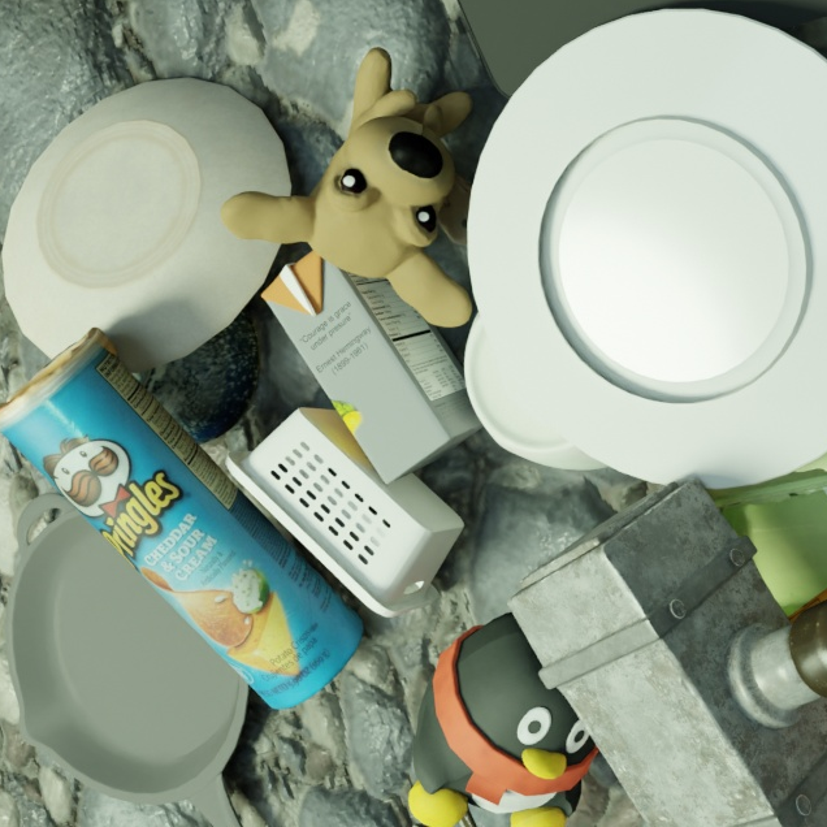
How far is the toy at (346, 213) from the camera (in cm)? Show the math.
Edges: (223, 205), (472, 318)
Physical size ≈ 13.9 cm
Size in the image = √((472 − 223)² + (318 − 205)²) = 273 px
Focal length ≈ 1190 px
Depth = focal length × physical size / size in the image = 1190 × 13.9 / 273 = 60.6 cm
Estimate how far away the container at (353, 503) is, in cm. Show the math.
Edges: (265, 438), (435, 596)
Physical size ≈ 12.9 cm
Size in the image = √((435 − 265)² + (596 − 438)²) = 232 px
Depth = focal length × physical size / size in the image = 1190 × 12.9 / 232 = 66.2 cm
